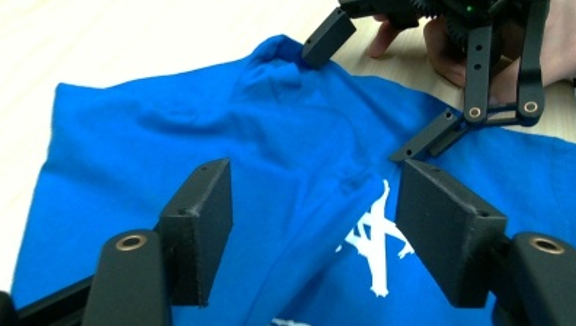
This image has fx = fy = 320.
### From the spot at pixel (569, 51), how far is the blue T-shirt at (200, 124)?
20.5cm

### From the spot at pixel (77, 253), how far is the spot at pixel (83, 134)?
6.6cm

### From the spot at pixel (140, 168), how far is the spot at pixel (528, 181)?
22.1cm

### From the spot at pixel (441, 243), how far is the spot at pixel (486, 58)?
11.9cm

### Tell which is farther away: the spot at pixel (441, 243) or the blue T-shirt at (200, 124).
the blue T-shirt at (200, 124)

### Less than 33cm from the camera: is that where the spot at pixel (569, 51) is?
yes

